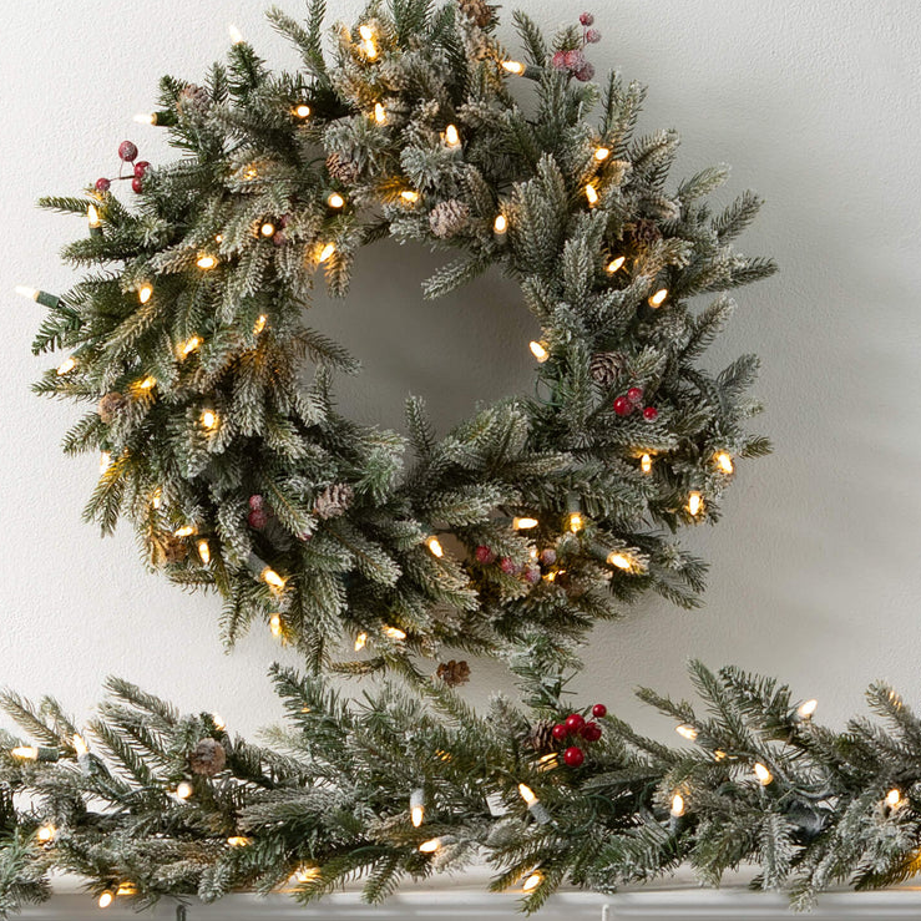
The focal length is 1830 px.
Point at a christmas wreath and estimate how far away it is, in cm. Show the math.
Pixel: (267, 374)
Endpoints: (69, 257), (752, 410)
Size in the image = √((752 − 69)² + (410 − 257)²) = 700 px
True size ≈ 57.0 cm
Depth = focal length × true size / size in the image = 1830 × 57.0 / 700 = 149.0 cm
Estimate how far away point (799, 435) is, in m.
1.600
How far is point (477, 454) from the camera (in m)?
1.483
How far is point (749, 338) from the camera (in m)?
1.600
